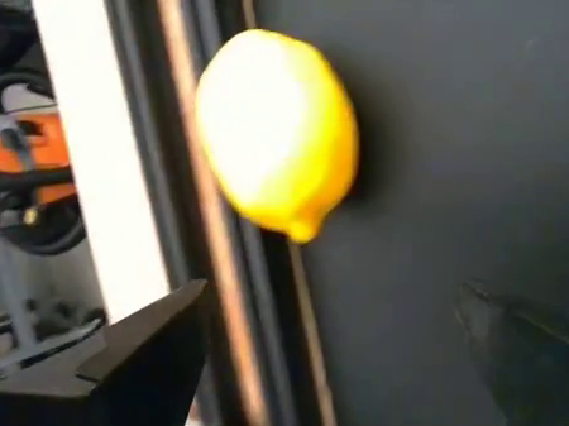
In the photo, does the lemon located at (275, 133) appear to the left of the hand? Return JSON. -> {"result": true}
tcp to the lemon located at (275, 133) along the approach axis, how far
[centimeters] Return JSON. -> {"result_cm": 2.3}
